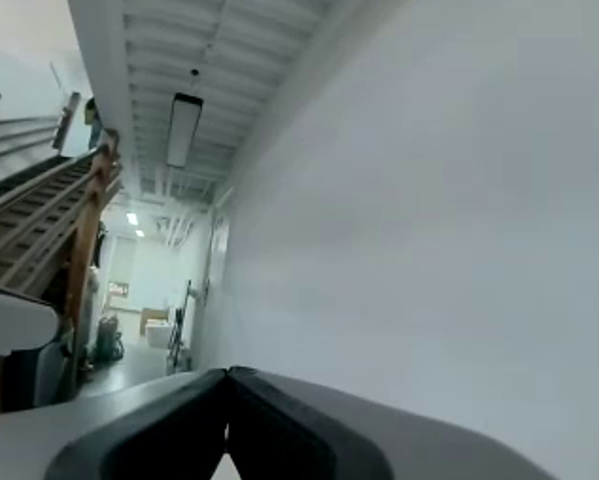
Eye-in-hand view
* **the spot at <261, 106>-the spot at <152, 344> closer to camera:** the spot at <261, 106>
* **the spot at <178, 201>-the spot at <301, 203> closer to camera:** the spot at <301, 203>
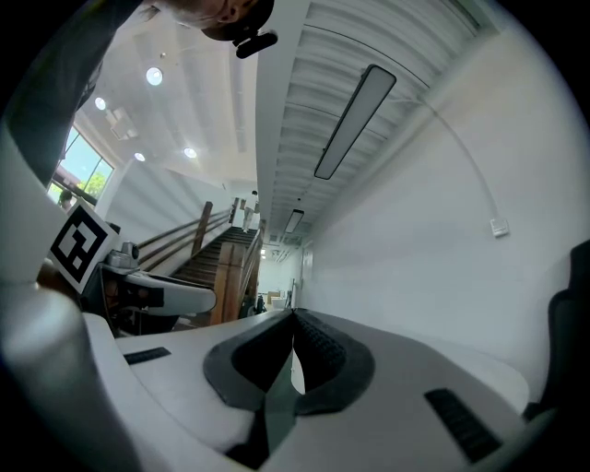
* **the spot at <324, 233>-the spot at <303, 175> closer to camera:** the spot at <303, 175>
* **the spot at <348, 181>-the spot at <205, 249> closer to camera:** the spot at <348, 181>
